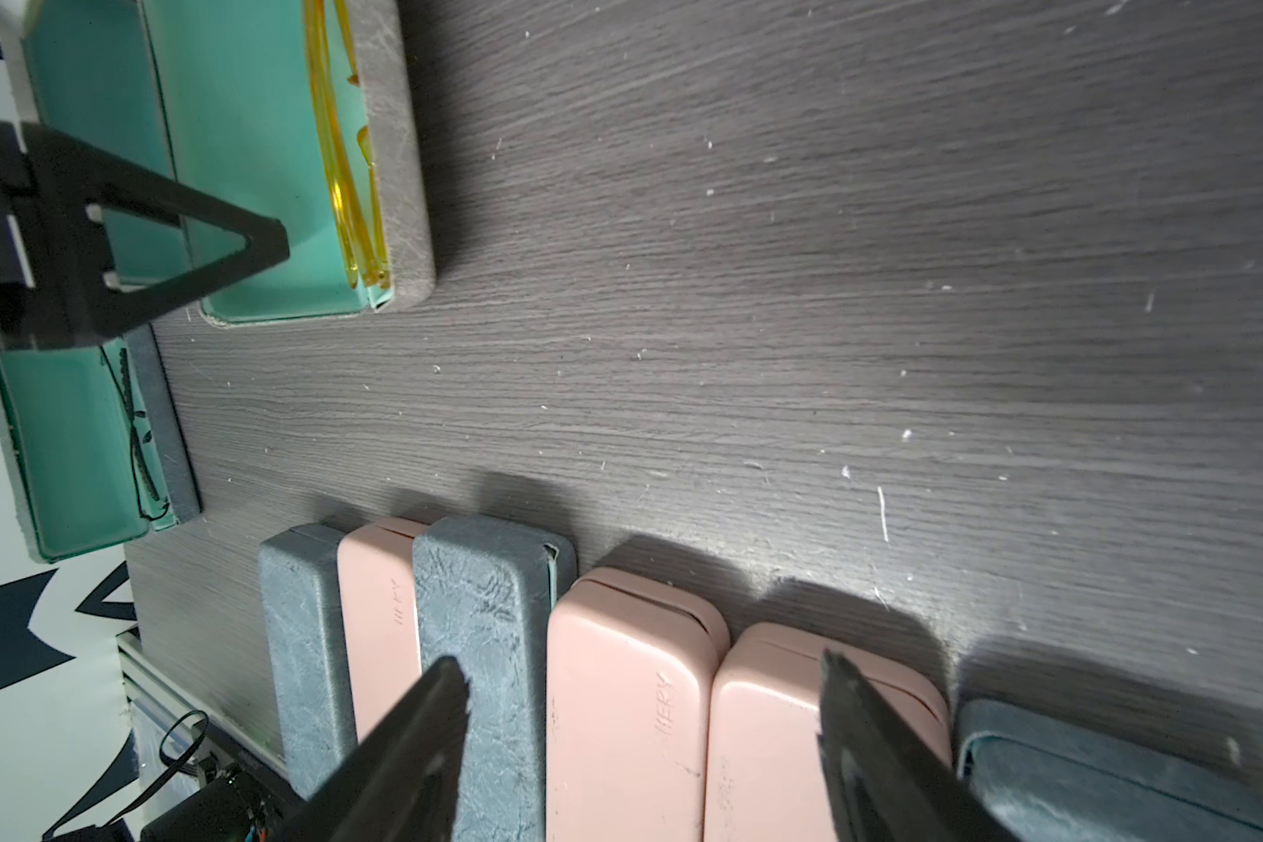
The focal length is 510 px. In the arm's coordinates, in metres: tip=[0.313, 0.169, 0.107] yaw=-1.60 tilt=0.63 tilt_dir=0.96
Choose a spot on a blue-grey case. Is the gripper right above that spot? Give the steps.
Blue-grey case: at (1062, 782)
Going straight down, the gripper lands at: (804, 512)
Error right in the image ~ 0.073 m
Error up in the image ~ -0.047 m
Image right, in the arm's axes = (cos(yaw), sin(yaw)) = (cos(-1.60), sin(-1.60)) = (-0.029, -1.000)
Image up, in the arm's axes = (-sin(yaw), cos(yaw)) = (1.000, -0.029)
Move = error right * image right + error up * image up = 0.073 * (-0.029, -1.000) + (-0.047) * (1.000, -0.029) = (-0.049, -0.072) m
Target = tip + move = (0.313, 0.169) + (-0.049, -0.072) = (0.264, 0.097) m
Distance to move = sqrt((-0.049)**2 + (-0.072)**2) = 0.087 m
Lined up (within 0.02 m)? 0.087 >= 0.02, so no
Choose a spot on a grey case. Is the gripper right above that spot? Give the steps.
Grey case: at (492, 569)
Going straight down, the gripper lands at: (804, 512)
Error right in the image ~ -0.115 m
Error up in the image ~ -0.034 m
Image right, in the arm's axes = (cos(yaw), sin(yaw)) = (cos(-1.60), sin(-1.60)) = (-0.029, -1.000)
Image up, in the arm's axes = (-sin(yaw), cos(yaw)) = (1.000, -0.029)
Move = error right * image right + error up * image up = -0.115 * (-0.029, -1.000) + (-0.034) * (1.000, -0.029) = (-0.031, 0.116) m
Target = tip + move = (0.313, 0.169) + (-0.031, 0.116) = (0.282, 0.285) m
Distance to move = sqrt((-0.031)**2 + 0.116**2) = 0.120 m
Lined up (within 0.02 m)? 0.120 >= 0.02, so no
